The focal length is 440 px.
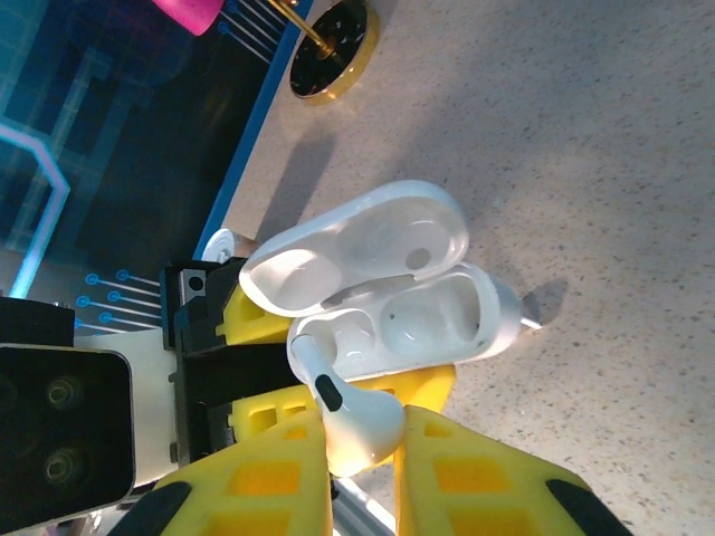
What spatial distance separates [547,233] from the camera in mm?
344

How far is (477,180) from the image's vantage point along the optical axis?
40.2 cm

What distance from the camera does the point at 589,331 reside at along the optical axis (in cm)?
30.5

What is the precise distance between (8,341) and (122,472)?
4.6 centimetres

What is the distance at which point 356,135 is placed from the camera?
1.764 feet

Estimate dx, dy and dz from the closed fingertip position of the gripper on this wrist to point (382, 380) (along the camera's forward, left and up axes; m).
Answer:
(0.017, -0.005, 0.008)

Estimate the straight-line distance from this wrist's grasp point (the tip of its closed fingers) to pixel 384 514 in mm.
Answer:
323

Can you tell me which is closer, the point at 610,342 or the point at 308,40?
the point at 610,342

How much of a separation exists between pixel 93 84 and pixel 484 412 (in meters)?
0.66

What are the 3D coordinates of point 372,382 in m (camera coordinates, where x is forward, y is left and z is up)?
(0.110, -0.003, -0.028)

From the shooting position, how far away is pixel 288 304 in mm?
114

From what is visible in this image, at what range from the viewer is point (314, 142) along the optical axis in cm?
59.5

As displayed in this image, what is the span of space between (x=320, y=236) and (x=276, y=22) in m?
0.80

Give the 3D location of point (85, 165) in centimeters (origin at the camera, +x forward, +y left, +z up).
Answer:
(62.3, 39.4, 15.4)

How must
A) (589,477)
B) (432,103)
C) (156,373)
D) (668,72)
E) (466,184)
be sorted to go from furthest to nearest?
(432,103), (466,184), (668,72), (589,477), (156,373)

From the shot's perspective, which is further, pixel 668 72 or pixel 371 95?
pixel 371 95

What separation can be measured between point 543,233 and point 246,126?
22.99 inches

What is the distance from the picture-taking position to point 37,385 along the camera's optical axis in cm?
10.6

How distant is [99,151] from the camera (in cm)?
63.2

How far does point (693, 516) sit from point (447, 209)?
10.90 inches

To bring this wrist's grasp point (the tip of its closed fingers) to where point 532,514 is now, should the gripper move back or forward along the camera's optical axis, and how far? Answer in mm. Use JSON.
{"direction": "back", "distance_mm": 36}

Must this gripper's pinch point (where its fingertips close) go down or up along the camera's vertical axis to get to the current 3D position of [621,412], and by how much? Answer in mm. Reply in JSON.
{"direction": "down", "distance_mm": 55}

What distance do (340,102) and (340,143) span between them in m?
0.07

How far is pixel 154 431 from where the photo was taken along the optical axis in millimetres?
144

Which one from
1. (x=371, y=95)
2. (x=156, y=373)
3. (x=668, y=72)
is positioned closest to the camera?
(x=156, y=373)

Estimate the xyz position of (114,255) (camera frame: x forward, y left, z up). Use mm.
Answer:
(678, 382, 27)

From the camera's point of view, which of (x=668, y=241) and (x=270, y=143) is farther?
(x=270, y=143)
